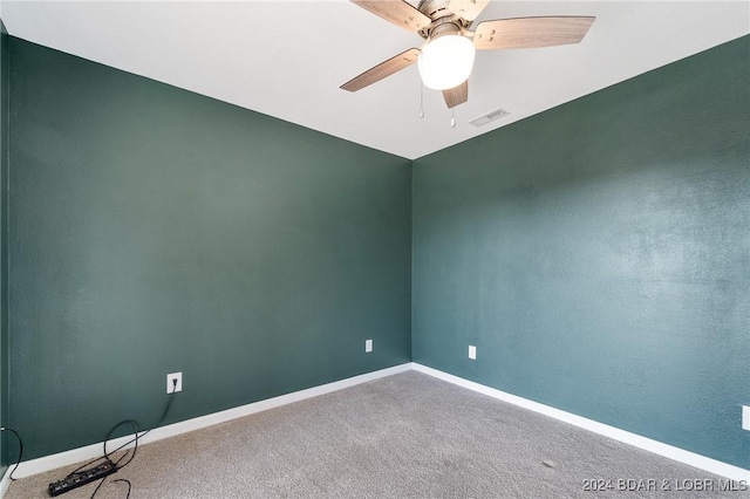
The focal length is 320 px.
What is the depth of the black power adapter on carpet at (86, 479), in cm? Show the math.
Edges: (47, 490), (115, 463)
Physical span ≈ 38.5 cm
Span in the image = √((115 - 47)² + (490 - 463)²) = 73 px
Distance from the camera = focal length · physical span / span in the image = 320 · 38.5 / 73 = 168.8 cm
